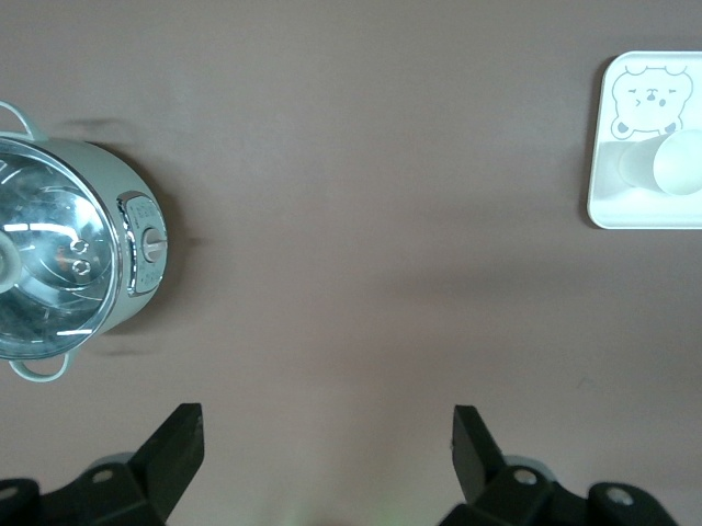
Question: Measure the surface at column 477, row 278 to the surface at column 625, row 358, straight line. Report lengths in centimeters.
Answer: I get 25.9 cm.

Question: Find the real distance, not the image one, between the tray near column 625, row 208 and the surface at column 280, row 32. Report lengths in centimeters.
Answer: It comes to 50.9 cm.

